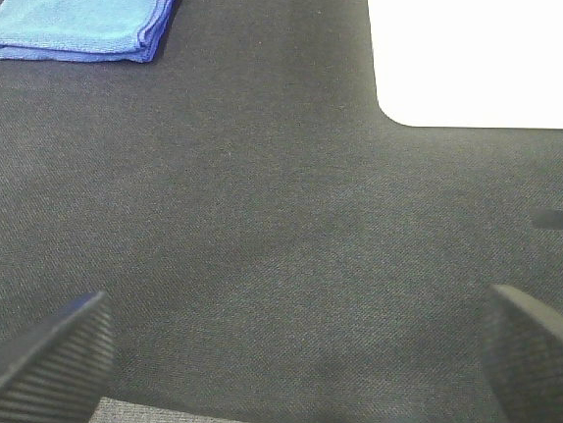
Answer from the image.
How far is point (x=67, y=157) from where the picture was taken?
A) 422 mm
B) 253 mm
A)
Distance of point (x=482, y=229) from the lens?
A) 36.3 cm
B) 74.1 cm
A)
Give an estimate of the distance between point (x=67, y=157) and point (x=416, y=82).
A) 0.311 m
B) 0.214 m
A)
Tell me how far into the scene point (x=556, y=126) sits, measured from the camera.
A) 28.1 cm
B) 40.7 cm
B)
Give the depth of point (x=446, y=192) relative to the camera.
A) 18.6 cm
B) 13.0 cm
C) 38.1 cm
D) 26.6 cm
C)
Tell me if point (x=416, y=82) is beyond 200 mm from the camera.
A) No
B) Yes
B)
